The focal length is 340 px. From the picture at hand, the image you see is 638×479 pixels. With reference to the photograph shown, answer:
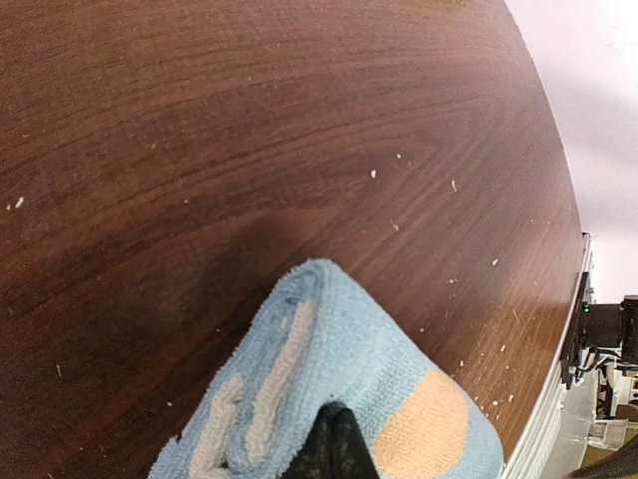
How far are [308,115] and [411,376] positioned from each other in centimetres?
10.0

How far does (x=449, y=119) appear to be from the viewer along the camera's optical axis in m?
0.19

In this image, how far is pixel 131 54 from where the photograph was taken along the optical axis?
8.2 centimetres

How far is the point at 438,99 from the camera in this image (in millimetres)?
184

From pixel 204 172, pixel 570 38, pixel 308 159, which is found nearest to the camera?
pixel 204 172

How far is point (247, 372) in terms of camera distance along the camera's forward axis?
7.9 centimetres

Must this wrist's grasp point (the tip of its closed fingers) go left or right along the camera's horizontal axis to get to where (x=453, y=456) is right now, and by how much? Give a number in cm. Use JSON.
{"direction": "right", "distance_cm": 4.6}

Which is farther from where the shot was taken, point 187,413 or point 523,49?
point 523,49

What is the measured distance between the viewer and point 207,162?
0.10 m

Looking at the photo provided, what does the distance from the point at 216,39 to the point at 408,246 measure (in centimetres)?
11.9

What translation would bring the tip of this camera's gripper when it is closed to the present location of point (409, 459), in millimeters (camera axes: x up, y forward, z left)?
(-17, 1, -26)

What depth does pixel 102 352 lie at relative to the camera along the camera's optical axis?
0.07 metres

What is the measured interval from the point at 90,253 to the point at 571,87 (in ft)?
1.96

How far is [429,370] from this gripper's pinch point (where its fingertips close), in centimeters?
3.7

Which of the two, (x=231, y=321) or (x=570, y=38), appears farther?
(x=570, y=38)

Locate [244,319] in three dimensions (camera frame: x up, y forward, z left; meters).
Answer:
(-0.022, 0.102, 0.026)

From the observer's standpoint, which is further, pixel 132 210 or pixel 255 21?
pixel 255 21

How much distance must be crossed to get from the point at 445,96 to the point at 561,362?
13.62 inches

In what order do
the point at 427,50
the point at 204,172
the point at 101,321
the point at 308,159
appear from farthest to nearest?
the point at 427,50
the point at 308,159
the point at 204,172
the point at 101,321

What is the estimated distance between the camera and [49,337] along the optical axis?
65 mm

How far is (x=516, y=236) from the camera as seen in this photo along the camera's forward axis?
24.1 centimetres

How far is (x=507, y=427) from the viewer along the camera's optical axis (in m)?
0.22

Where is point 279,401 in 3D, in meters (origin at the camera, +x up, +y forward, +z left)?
(-0.036, 0.073, 0.011)

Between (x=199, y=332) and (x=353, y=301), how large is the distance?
4.6 cm

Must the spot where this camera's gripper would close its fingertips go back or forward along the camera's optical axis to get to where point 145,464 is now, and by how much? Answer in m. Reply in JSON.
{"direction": "back", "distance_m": 0.017}

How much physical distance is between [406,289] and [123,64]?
0.469 feet

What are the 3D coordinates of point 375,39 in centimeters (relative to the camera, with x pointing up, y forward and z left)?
(11.1, 15.3, -2.5)
